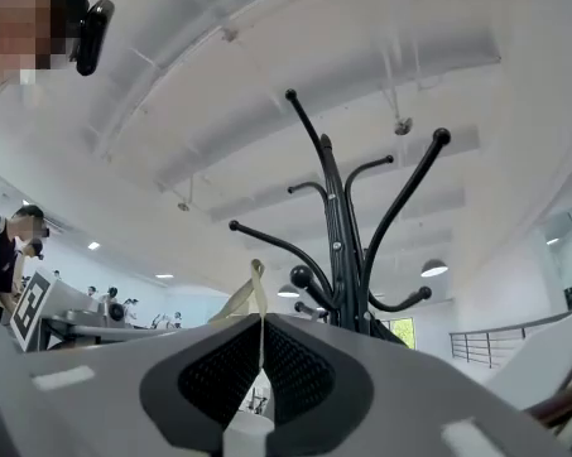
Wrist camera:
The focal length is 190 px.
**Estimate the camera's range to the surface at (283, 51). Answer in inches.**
60.5 in

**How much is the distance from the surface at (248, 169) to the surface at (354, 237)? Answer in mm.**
2973 mm

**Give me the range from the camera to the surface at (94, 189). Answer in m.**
2.393 m

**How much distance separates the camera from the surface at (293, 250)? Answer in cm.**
32.9 cm

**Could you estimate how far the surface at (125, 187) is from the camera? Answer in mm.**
2857 mm

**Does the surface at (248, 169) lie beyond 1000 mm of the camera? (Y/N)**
Y

